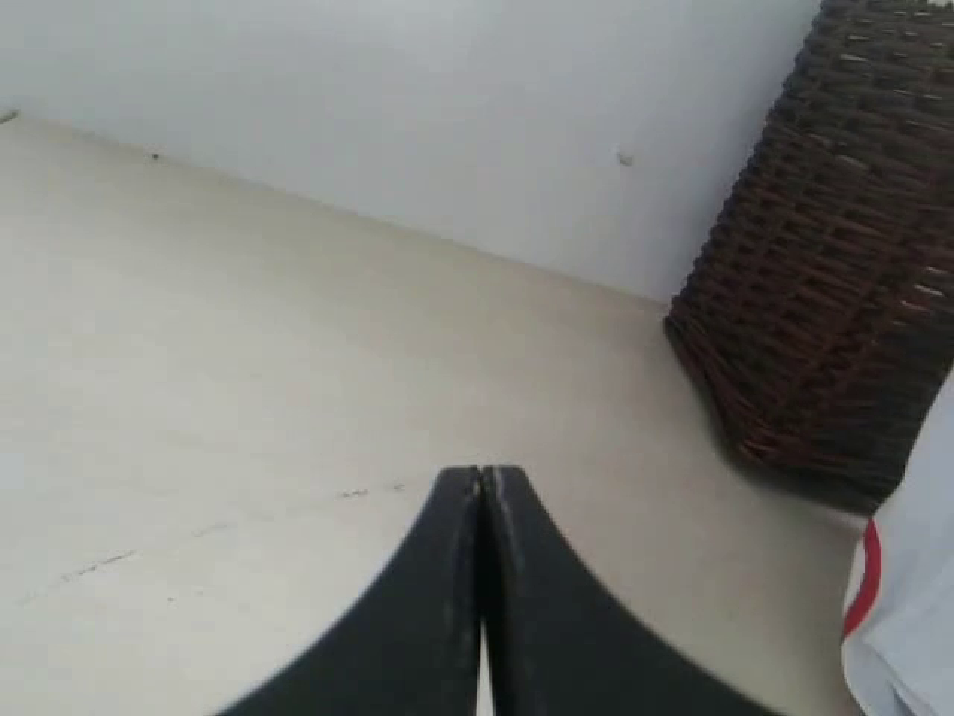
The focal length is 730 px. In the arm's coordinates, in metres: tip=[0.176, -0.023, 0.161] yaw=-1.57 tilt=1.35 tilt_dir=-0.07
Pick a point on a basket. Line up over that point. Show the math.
Basket: at (835, 285)
Spot straight below the gripper: below the picture
Gap right in the picture ≈ 0.246 m
Gap up in the picture ≈ 0.304 m
Picture right, in the arm's axes = (cos(yaw), sin(yaw)) = (cos(-1.57), sin(-1.57)) = (0.001, -1.000)
Picture up, in the arm's axes = (-sin(yaw), cos(yaw)) = (1.000, 0.001)
Move = gap right × picture right + gap up × picture up = 0.246 × (0.001, -1.000) + 0.304 × (1.000, 0.001) = (0.304, -0.246) m
Target = tip + move = (0.176, -0.023) + (0.304, -0.246) = (0.480, -0.269) m
Length of the move = √(0.304² + (-0.246)²) = 0.391 m
Already lined up (within 0.02 m)? 0.391 ≥ 0.02, so no
